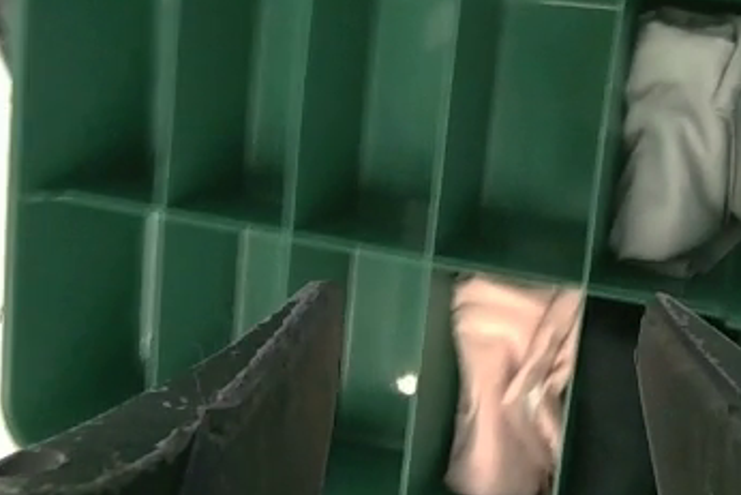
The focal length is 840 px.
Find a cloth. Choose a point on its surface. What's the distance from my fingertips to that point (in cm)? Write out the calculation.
Where the fingertips would meet: at (482, 305), depth ≈ 14.9 cm
Cloth: at (686, 191), depth ≈ 30.9 cm
Forward = object depth - fingertip depth = 30.9 - 14.9 = 16.0 cm
Right of the fingertips ≈ 7.3 cm
Down from the fingertips ≈ -2.1 cm
Total distance = √(forward² + right² + down²) = √(16.0² + 7.3² + (-2.1)²) = 17.7 cm
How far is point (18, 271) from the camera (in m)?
0.349
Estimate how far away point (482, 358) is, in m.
0.339
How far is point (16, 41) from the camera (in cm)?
33.3
